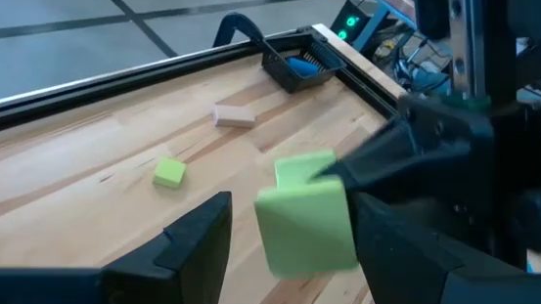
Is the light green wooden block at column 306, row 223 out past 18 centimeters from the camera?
Nope
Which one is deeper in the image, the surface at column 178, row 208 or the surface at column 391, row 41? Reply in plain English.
Between the surface at column 391, row 41 and the surface at column 178, row 208, the one lying at greater depth is the surface at column 391, row 41.
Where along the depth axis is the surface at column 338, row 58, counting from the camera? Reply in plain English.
In this image, the depth of the surface at column 338, row 58 is roughly 67.3 centimeters.
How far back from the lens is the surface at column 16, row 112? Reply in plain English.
The camera sees the surface at column 16, row 112 at a depth of 33.9 centimeters.
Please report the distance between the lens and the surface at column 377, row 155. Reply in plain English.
In this image, the depth of the surface at column 377, row 155 is roughly 14.9 centimeters.
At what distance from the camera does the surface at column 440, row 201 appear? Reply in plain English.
The distance between the camera and the surface at column 440, row 201 comes out to 13.8 centimeters.
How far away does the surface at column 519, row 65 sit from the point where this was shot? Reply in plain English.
The distance from the camera to the surface at column 519, row 65 is 12.7 centimeters.
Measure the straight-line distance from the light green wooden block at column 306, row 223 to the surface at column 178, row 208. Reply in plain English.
As the crow flies, the light green wooden block at column 306, row 223 to the surface at column 178, row 208 is 28.4 centimeters.
